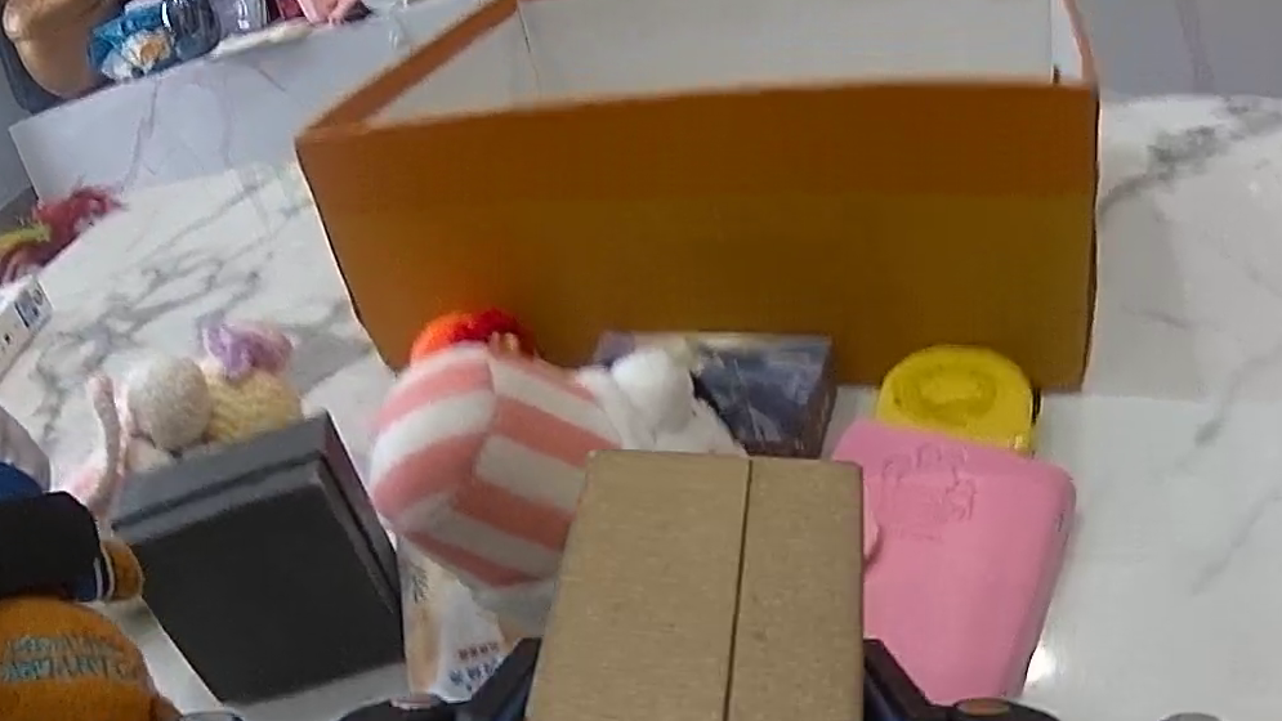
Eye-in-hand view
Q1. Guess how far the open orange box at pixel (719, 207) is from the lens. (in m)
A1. It's 0.293m away.

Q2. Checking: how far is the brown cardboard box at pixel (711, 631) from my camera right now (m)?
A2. Close to 0.112m.

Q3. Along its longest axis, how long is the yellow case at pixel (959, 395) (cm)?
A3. It's about 4.9cm long.

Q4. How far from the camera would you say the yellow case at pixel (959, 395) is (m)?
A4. I'd say 0.297m.

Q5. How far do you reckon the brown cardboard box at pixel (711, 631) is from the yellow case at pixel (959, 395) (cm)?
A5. ~20.5cm

